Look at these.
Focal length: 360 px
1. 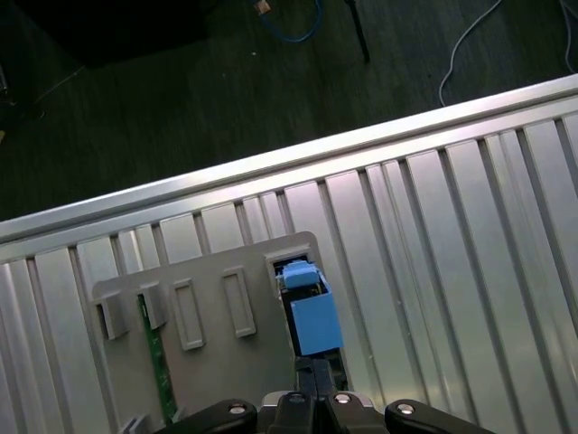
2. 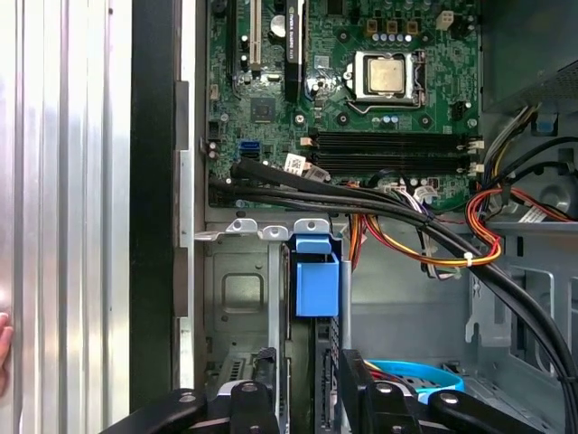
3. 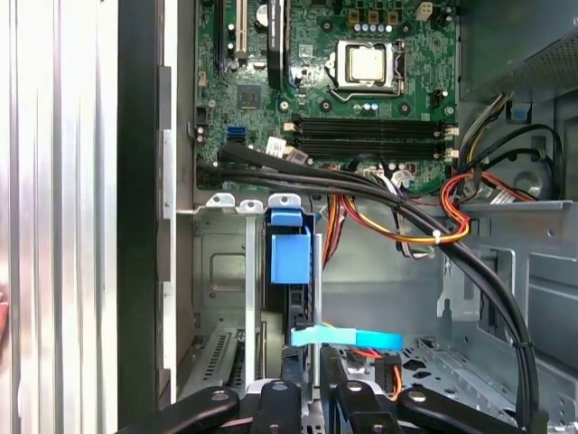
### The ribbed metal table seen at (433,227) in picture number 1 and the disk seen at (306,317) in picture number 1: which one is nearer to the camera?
the disk

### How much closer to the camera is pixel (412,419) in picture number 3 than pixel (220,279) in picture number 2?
8.8 inches

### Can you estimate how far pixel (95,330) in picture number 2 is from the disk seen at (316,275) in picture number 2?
10.0 inches

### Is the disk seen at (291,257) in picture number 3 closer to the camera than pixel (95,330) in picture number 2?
yep

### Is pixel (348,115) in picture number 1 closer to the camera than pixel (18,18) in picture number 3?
nope

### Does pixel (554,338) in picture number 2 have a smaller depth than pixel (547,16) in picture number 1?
yep

